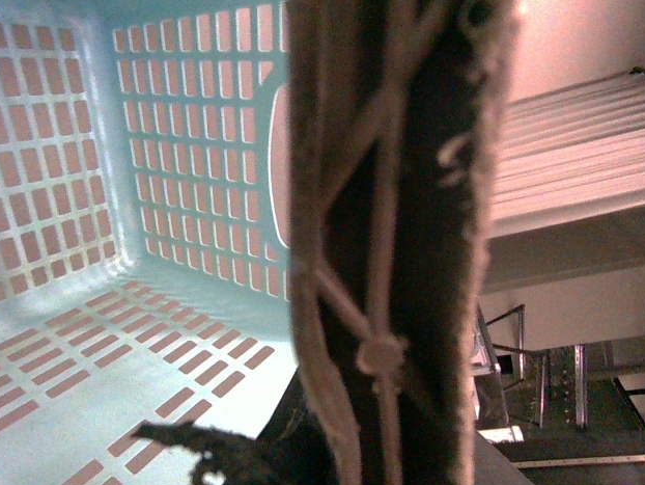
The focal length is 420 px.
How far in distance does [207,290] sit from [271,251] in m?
0.069

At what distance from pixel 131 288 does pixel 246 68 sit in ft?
0.652

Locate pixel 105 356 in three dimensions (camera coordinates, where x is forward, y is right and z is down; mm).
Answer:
(277, -147, 77)

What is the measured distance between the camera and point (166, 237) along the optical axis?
34.2 cm

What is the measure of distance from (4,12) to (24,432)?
0.239 m

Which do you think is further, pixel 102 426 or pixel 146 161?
pixel 146 161

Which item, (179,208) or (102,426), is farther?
(179,208)

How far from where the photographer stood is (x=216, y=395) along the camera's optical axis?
25.5 centimetres

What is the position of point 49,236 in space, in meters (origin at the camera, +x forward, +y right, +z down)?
(0.299, -0.200, -0.005)

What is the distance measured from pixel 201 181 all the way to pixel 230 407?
0.160 metres

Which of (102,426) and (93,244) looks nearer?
(102,426)

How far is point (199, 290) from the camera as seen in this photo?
331mm

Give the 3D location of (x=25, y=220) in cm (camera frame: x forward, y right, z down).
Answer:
(28.1, -20.5, -1.5)

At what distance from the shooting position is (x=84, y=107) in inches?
11.77

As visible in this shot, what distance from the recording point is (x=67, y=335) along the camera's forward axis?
29.1cm

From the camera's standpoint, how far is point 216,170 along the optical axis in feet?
0.977

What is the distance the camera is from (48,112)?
0.918ft

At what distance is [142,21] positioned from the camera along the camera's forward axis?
276mm

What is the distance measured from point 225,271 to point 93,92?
0.163 m

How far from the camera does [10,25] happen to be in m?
0.245

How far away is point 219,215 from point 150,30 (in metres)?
0.133
